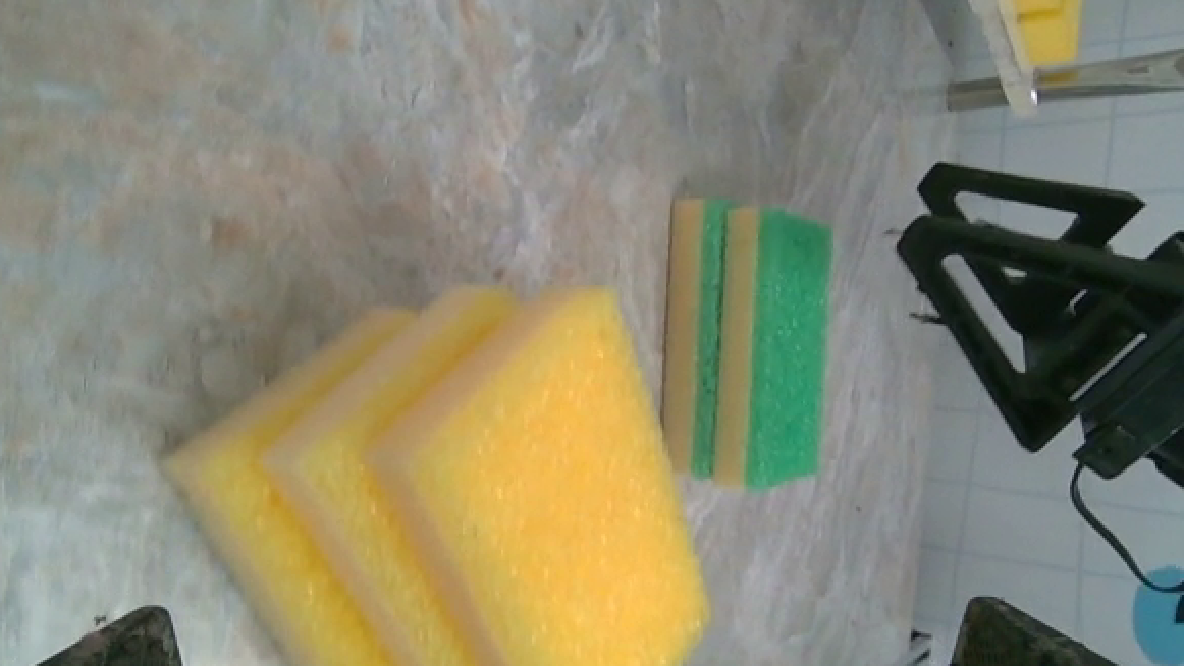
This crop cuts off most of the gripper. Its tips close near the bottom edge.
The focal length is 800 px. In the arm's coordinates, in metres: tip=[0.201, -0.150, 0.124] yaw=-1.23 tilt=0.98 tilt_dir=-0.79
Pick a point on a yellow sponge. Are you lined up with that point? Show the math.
Yellow sponge: at (526, 473)
Spot straight below the gripper: (115, 493)
Error right in the picture ≈ 0.055 m
Error up in the picture ≈ 0.002 m
Picture right, in the arm's axes = (cos(yaw), sin(yaw)) = (cos(-1.23), sin(-1.23)) = (0.334, -0.942)
Picture up, in the arm's axes = (-sin(yaw), cos(yaw)) = (0.942, 0.334)
Move = error right * picture right + error up * picture up = 0.055 * (0.334, -0.942) + 0.002 * (0.942, 0.334) = (0.020, -0.051) m
New position = tip + move = (0.201, -0.150) + (0.020, -0.051) = (0.221, -0.201) m
Distance to move = sqrt(0.020^2 + (-0.051)^2) = 0.055 m
Lined up (within 0.02 m)? 0.055 >= 0.02, so no
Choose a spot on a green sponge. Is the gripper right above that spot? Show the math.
Green sponge: at (700, 225)
Spot straight below the gripper: (115, 493)
Error right in the picture ≈ 0.226 m
Error up in the picture ≈ 0.063 m
Picture right, in the arm's axes = (cos(yaw), sin(yaw)) = (cos(-1.23), sin(-1.23)) = (0.334, -0.942)
Picture up, in the arm's axes = (-sin(yaw), cos(yaw)) = (0.942, 0.334)
Move = error right * picture right + error up * picture up = 0.226 * (0.334, -0.942) + 0.063 * (0.942, 0.334) = (0.135, -0.192) m
New position = tip + move = (0.201, -0.150) + (0.135, -0.192) = (0.336, -0.342) m
Distance to move = sqrt(0.135^2 + (-0.192)^2) = 0.235 m
Lined up (within 0.02 m)? 0.235 >= 0.02, so no
